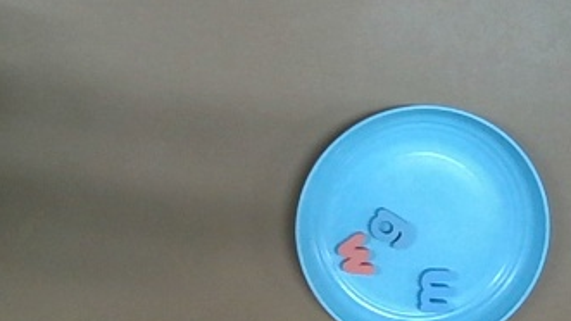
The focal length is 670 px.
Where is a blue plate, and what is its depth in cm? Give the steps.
Pixel: (421, 228)
Edges: (295, 227), (549, 227)
Size in the image = 549 - 295 = 254 px
Real size ≈ 19.8 cm
Distance from the camera = focal length × real size / size in the image = 670 × 19.8 / 254 = 52.2 cm
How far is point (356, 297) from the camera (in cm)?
54.2
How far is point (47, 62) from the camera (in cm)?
52.1
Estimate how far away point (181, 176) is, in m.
0.54
